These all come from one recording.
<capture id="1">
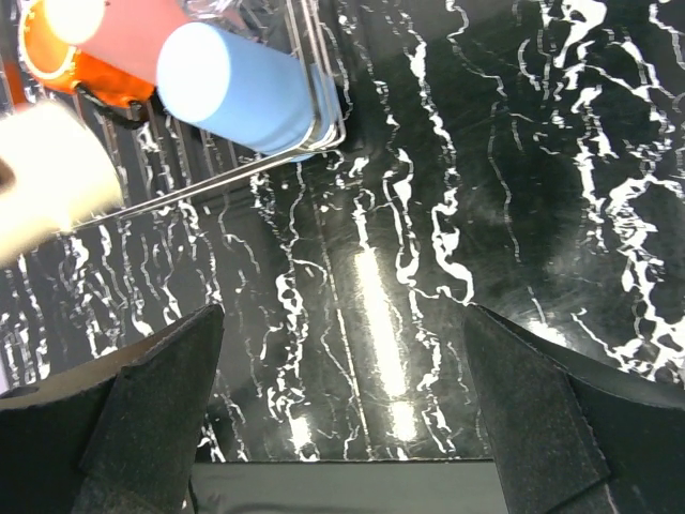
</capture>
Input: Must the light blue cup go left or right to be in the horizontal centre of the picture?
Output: right
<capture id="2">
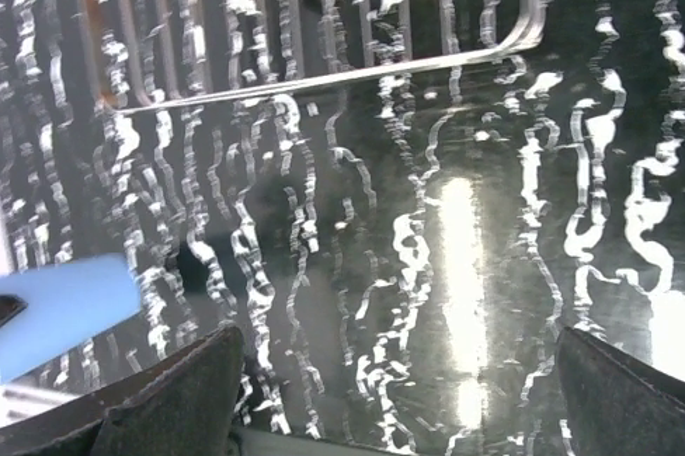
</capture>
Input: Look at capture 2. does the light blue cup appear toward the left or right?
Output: left
